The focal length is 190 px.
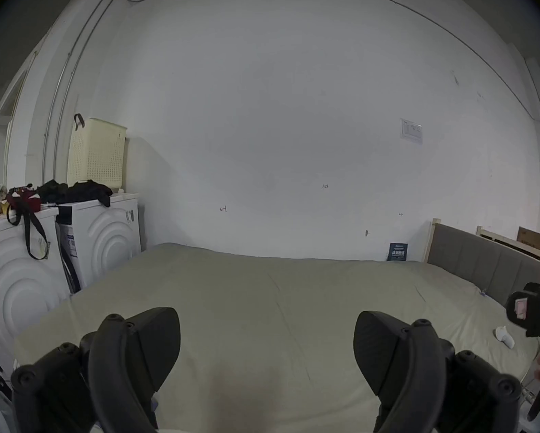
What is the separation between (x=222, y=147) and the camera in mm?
1171

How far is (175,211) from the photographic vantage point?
1.23 metres

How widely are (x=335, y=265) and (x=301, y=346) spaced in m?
0.70

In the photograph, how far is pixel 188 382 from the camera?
30.0 cm

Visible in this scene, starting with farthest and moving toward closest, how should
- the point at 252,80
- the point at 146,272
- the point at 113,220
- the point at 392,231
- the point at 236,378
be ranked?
the point at 392,231 → the point at 252,80 → the point at 113,220 → the point at 146,272 → the point at 236,378

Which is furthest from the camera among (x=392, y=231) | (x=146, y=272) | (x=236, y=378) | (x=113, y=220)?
(x=392, y=231)

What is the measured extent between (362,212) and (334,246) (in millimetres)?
296

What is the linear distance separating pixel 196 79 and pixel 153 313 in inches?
59.92

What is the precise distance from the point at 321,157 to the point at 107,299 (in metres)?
1.32

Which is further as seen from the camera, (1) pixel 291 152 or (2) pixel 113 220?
(1) pixel 291 152

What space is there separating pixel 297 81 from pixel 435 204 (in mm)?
1385

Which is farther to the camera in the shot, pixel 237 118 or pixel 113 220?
pixel 237 118

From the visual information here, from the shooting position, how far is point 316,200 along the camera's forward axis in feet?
3.95

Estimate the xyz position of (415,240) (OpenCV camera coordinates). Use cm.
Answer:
(112.6, 17.1, 122.0)

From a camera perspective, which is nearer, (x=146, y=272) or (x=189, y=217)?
(x=146, y=272)

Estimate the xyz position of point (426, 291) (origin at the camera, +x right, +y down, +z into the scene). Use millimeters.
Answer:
(796, 368, 718)

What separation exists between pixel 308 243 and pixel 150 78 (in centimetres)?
174.7

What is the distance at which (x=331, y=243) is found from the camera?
4.059 feet

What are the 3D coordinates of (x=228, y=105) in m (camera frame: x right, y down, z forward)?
(-0.274, -0.734, 1.129)

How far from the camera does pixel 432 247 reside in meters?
1.12

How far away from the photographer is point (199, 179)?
120.2 cm

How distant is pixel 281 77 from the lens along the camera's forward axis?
1091 millimetres

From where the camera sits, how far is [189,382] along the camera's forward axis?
0.30 meters
